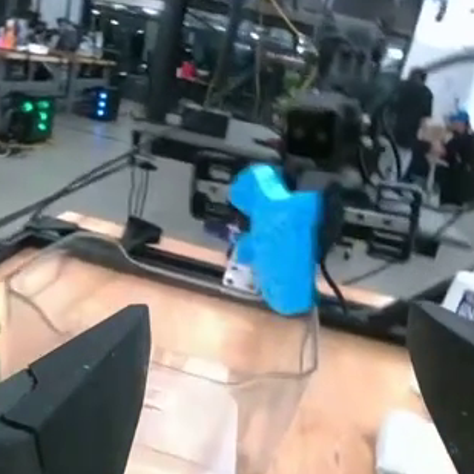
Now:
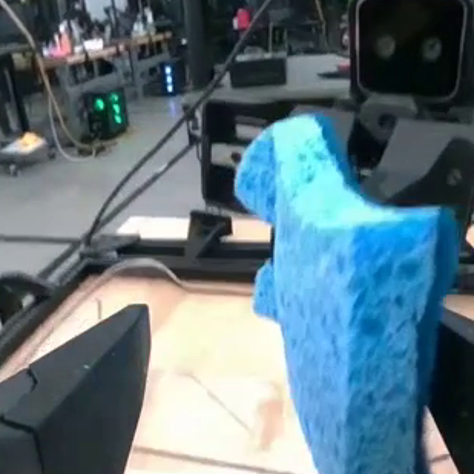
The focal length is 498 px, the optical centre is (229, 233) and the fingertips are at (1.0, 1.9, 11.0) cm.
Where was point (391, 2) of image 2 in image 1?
[303, 112]
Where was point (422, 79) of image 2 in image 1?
[316, 149]
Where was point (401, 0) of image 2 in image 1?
[308, 112]
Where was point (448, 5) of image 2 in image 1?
[329, 116]
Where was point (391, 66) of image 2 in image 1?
[301, 143]
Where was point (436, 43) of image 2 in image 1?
[323, 133]
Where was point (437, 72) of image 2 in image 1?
[324, 147]
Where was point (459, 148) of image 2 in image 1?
[333, 185]
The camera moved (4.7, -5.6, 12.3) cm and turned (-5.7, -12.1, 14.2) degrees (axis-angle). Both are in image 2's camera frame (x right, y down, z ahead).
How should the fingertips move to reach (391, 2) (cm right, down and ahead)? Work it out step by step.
In image 1: (303, 112)
Lens distortion: too large to triangulate
Depth by eye ~ 19.2 cm
Right of the camera = (x - centre x) * depth / focal length = (391 - 229) * 19.2 / 498 = 6.2 cm
Down from the camera = (y - centre y) * depth / focal length = (2 - 233) * 19.2 / 498 = -8.9 cm
Offset = (right, down, depth) - fingertips = (6.2, -8.9, 19.2) - (1.0, 1.9, 11.0) = (5.2, -10.8, 8.2) cm
Between the fingers? no
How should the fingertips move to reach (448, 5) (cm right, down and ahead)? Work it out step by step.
In image 1: (329, 116)
Lens distortion: too large to triangulate
Depth by eye ~ 18.4 cm
Right of the camera = (x - centre x) * depth / focal length = (448 - 229) * 18.4 / 498 = 8.1 cm
Down from the camera = (y - centre y) * depth / focal length = (5 - 233) * 18.4 / 498 = -8.4 cm
Offset = (right, down, depth) - fingertips = (8.1, -8.4, 18.4) - (1.0, 1.9, 11.0) = (7.1, -10.3, 7.4) cm
Between the fingers? no
